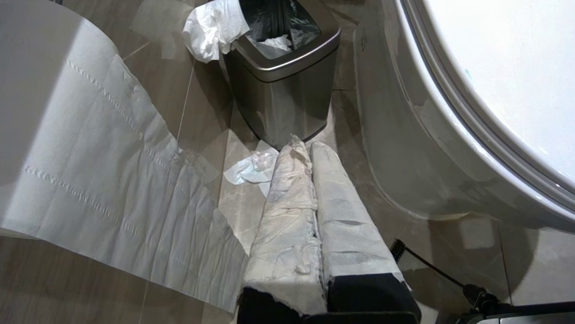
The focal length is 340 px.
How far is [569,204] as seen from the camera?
0.955 feet

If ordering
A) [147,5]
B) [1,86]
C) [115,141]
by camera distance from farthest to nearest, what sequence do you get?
[147,5]
[115,141]
[1,86]

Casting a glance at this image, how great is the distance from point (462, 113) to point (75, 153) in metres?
0.330

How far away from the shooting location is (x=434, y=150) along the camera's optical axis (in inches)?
16.96

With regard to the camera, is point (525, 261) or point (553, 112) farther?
point (525, 261)

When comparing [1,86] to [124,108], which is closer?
[1,86]

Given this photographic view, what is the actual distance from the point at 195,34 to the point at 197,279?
386 millimetres

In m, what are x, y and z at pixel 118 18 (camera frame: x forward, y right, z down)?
(0.322, -0.165, -0.140)

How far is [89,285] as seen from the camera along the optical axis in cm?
30.9

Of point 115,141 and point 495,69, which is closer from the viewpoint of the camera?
point 115,141

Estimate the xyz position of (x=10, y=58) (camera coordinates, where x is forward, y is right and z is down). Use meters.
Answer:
(0.135, -0.116, -0.043)

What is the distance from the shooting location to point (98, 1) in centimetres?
29.0

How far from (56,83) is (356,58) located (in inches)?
33.76

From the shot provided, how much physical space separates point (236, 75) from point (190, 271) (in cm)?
42.7

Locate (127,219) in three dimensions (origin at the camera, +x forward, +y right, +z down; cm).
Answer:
(19.4, -9.5, 3.4)

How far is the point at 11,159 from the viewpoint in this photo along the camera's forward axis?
0.124 metres

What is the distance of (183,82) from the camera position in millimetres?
506

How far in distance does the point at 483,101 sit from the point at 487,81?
24mm

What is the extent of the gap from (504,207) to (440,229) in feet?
1.143

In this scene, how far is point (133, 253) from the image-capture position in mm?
203

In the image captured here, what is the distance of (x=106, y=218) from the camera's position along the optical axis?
0.174m

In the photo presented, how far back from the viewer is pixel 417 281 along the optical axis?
652 mm

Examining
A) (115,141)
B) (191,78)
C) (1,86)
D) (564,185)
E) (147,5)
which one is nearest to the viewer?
(1,86)
